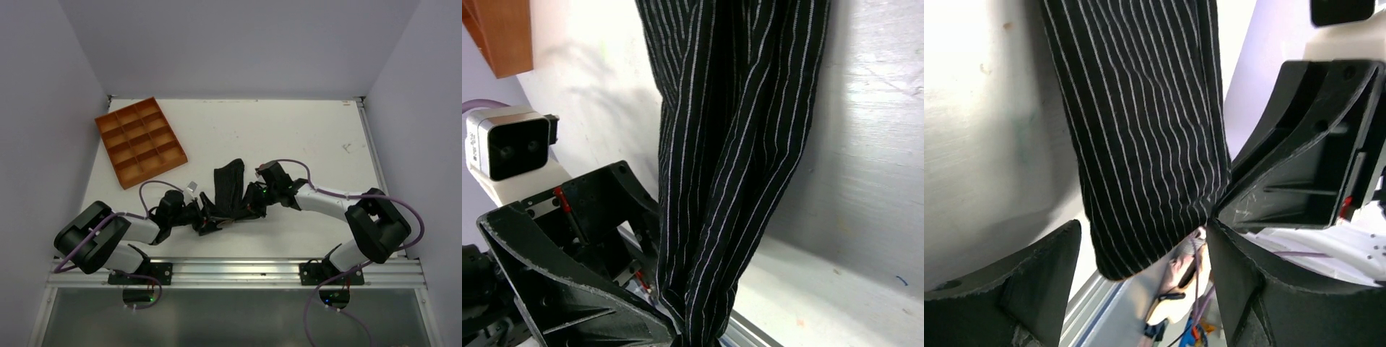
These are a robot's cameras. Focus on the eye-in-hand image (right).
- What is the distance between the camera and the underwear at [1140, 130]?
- Looks like 4.4 in.
